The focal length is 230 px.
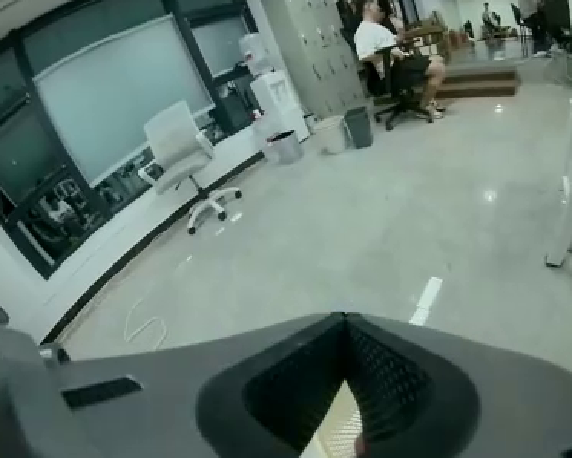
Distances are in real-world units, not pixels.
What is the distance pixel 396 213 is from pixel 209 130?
2.561 meters

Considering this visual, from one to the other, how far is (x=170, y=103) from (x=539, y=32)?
582.1cm

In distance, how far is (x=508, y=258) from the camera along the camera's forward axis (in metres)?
0.553

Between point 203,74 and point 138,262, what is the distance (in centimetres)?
209.9

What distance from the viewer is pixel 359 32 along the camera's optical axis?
1500mm

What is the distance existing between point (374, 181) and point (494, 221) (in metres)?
0.738

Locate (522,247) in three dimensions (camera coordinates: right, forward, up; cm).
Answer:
(80.5, 54.2, -9.1)

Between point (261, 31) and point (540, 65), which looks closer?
point (540, 65)

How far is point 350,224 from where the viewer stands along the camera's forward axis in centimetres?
111.0

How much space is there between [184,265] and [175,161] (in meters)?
0.915

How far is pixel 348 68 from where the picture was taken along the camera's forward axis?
263.9 centimetres

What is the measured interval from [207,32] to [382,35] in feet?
6.840

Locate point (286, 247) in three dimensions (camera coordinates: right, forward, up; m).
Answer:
(-0.002, 1.217, -0.095)

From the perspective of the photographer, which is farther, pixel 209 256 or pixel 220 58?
pixel 220 58

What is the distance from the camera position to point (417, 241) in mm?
823

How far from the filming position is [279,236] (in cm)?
131.5

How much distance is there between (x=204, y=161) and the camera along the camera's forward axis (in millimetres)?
1711

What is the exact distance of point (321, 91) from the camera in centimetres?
251.5

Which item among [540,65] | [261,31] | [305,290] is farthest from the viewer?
[261,31]

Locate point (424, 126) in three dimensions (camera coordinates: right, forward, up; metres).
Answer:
(1.138, 1.595, 0.874)

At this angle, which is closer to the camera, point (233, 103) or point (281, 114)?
point (281, 114)

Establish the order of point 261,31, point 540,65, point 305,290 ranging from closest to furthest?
1. point 305,290
2. point 540,65
3. point 261,31

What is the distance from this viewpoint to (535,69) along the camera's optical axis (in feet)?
4.040
